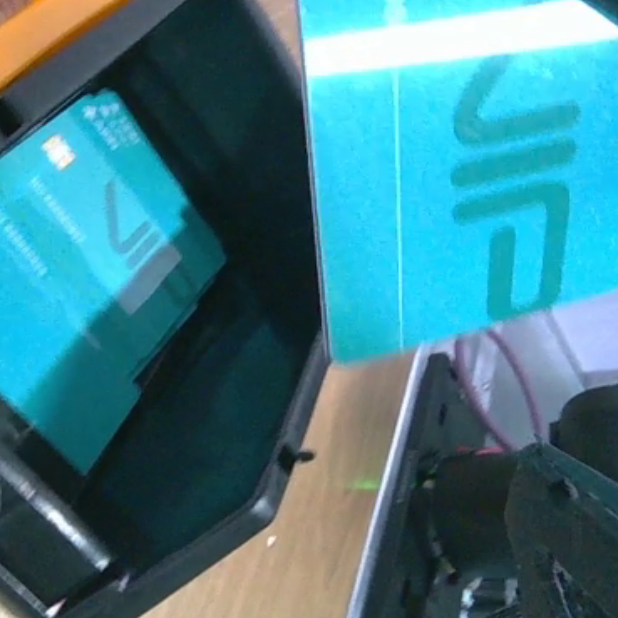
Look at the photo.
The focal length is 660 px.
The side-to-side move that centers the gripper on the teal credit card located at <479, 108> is 30 mm to the right.
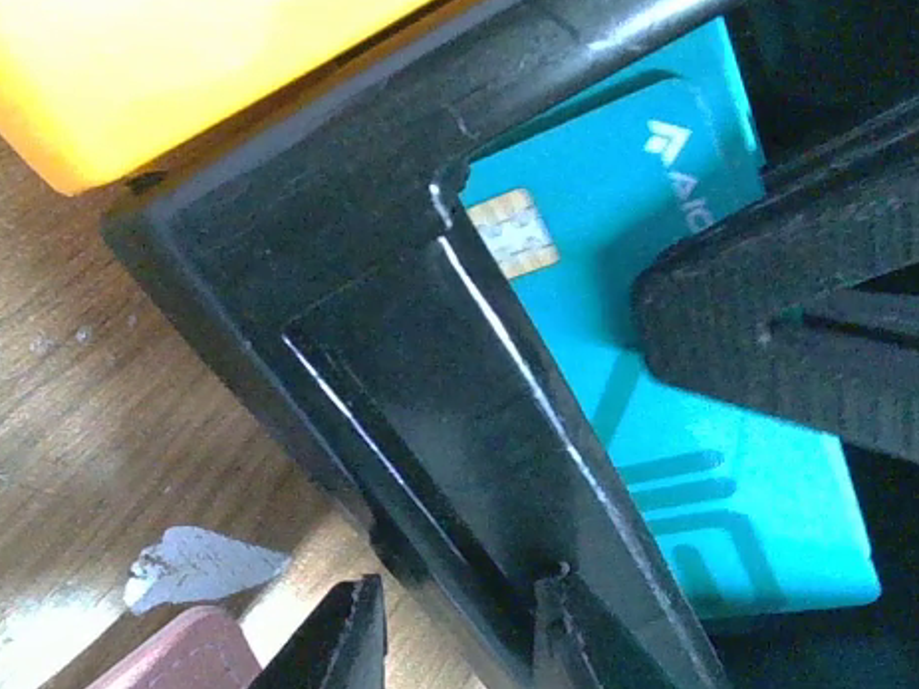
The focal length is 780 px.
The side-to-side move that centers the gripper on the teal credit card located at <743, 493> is 39 mm to the right.
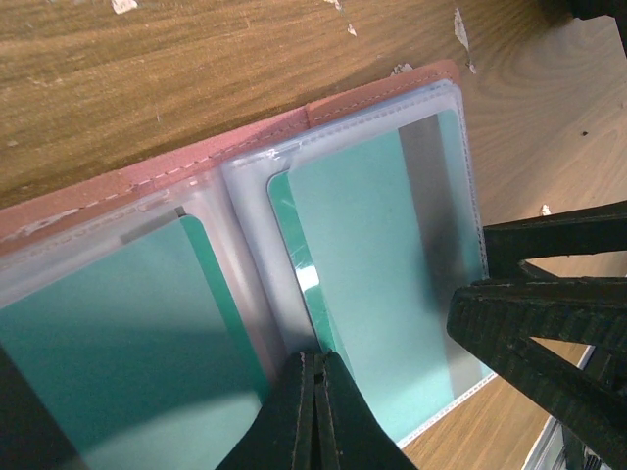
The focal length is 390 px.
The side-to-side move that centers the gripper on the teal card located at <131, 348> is 32 mm to the left.
